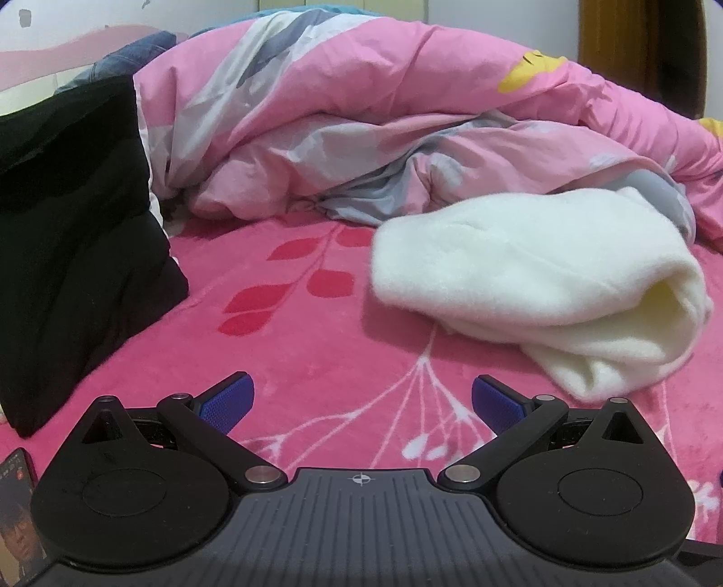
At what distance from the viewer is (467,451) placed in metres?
0.170

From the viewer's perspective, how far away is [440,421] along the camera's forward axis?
0.190 metres

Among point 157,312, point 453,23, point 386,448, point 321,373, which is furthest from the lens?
point 453,23

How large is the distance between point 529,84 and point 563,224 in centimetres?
25.3

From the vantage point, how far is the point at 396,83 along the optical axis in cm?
32.7

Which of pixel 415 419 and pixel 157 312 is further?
pixel 157 312

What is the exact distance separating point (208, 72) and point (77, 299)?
0.924ft

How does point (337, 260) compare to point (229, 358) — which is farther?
point (337, 260)

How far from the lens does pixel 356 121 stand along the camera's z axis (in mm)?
359

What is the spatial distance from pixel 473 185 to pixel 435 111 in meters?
0.107

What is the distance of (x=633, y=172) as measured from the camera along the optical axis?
0.272 metres

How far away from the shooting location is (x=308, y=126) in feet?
1.143

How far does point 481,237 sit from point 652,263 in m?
0.122

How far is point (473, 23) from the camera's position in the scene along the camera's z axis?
1.620 metres

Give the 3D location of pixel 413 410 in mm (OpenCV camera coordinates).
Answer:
(31, 68, 199)

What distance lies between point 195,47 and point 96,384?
38.3cm

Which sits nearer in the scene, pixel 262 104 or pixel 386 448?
pixel 386 448

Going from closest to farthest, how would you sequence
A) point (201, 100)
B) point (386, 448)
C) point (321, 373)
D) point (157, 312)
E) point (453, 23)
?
point (386, 448)
point (321, 373)
point (157, 312)
point (201, 100)
point (453, 23)

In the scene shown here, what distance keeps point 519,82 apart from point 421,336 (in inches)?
13.70

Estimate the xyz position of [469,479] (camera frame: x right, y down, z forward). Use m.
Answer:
(0.022, 0.038, 0.061)

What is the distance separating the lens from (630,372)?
0.579ft

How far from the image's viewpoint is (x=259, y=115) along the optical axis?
12.75 inches

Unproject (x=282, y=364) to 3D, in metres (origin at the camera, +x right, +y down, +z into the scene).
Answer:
(-0.055, 0.045, 0.227)
